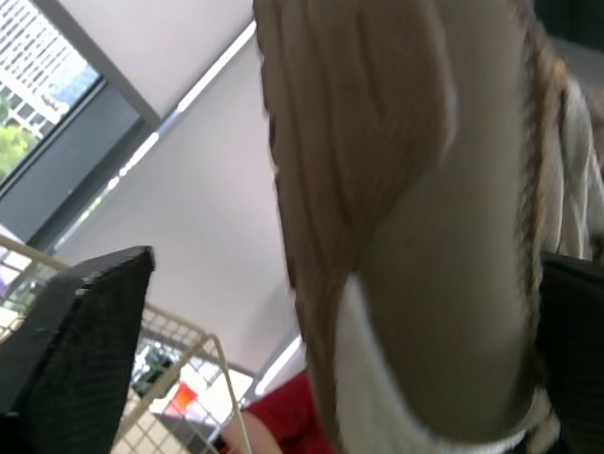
The camera's distance to the tan sole at (386, 212) comes out to 2.9 inches.
Seen from the camera, the surface at (406, 82) lies at a depth of 2.9 inches.
From the lens, the surface at (351, 293) is about 3.1 inches away.
